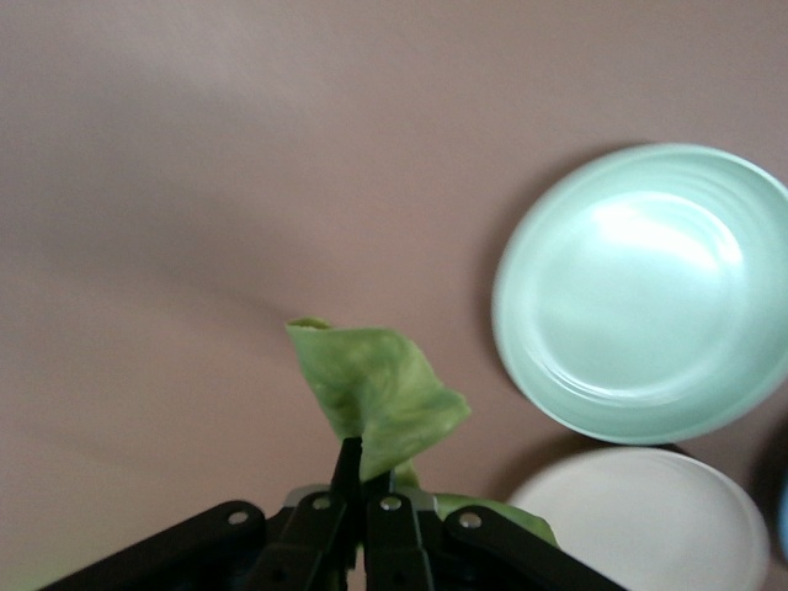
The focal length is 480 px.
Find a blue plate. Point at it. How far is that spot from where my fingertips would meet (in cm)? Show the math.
Where the fingertips would meet: pixel (367, 481), depth ≈ 16.4 cm
Blue plate: pixel (642, 292), depth ≈ 31.3 cm
Forward = object depth − fingertip depth = 31.3 − 16.4 = 14.9 cm
Right of the fingertips ≈ 17.1 cm
Down from the fingertips ≈ -6.8 cm
Distance = √(forward² + right² + down²) = √(14.9² + 17.1² + (-6.8)²) = 23.7 cm
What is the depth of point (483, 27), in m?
0.29
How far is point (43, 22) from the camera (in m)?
0.30
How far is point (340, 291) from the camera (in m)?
0.34
